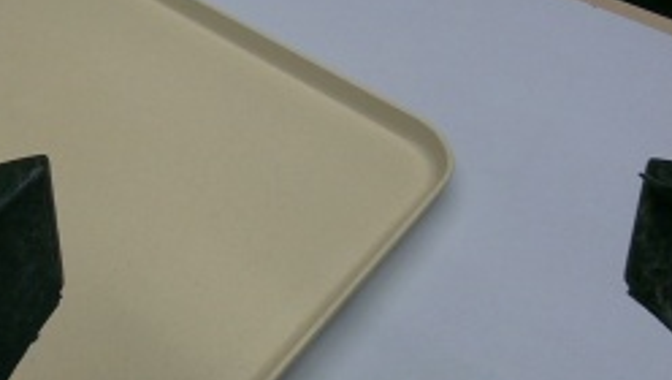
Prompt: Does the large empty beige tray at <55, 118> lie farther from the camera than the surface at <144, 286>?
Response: Yep

